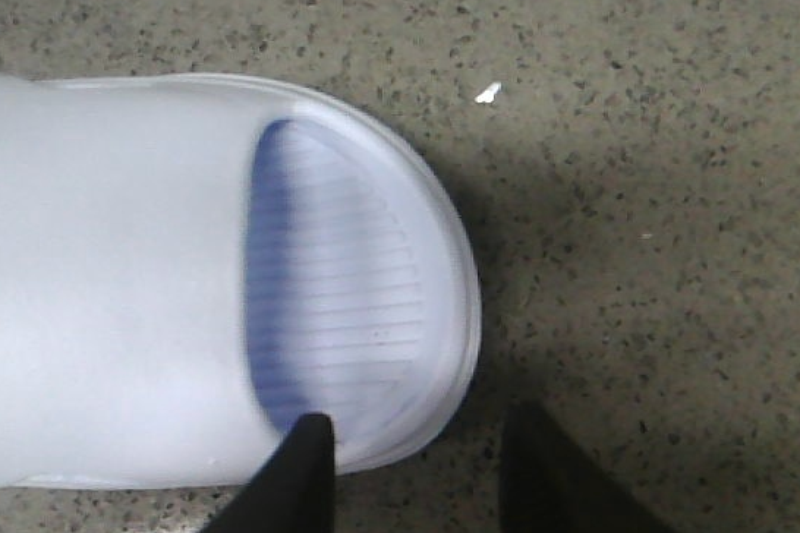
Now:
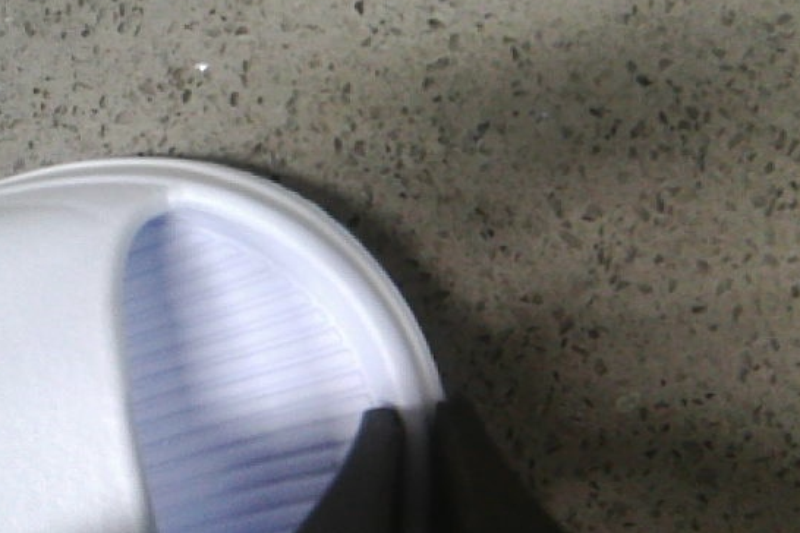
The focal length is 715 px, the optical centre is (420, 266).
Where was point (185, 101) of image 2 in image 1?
[262, 50]
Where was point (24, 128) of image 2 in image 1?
[129, 59]
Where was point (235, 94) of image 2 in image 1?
[302, 48]
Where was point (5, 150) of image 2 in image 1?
[112, 74]
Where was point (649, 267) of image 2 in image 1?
[615, 201]
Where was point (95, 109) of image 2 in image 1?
[189, 50]
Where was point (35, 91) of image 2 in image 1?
[141, 32]
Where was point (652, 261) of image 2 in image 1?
[617, 197]
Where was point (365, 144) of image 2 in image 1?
[401, 93]
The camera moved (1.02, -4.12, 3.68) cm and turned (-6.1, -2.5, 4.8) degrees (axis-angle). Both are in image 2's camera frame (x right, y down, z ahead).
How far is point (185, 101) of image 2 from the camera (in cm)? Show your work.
Same point in image 1: (262, 50)
Lens distortion: small
Corrected for the turn = (262, 50) rotated by (6.1, 2.5, -4.8) degrees = (268, -20)
Parallax in y = -20 − 101 = -121 px
Pixels from centre = -20 − 266 = -286 px
Depth = (focal length × move down − pixels from centre × move ahead) / parallax = (715 × (-4.12) − (-286) × 3.68) / (-121) = (-2945.8 − (-1052.48)) / (-121) = -1893.32 / (-121) = 15.6 cm
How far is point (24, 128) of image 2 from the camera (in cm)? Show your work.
Same point in image 1: (129, 59)
Lens distortion: small
Corrected for the turn = (129, 59) rotated by (6.1, 2.5, -4.8) degrees = (136, 3)
Parallax in y = 3 − 128 = -125 px
Pixels from centre = 3 − 266 = -263 px
Depth = (focal length × move down − pixels from centre × move ahead) / parallax = (715 × (-4.12) − (-263) × 3.68) / (-125) = (-2945.8 − (-967.84)) / (-125) = -1977.96 / (-125) = 15.8 cm
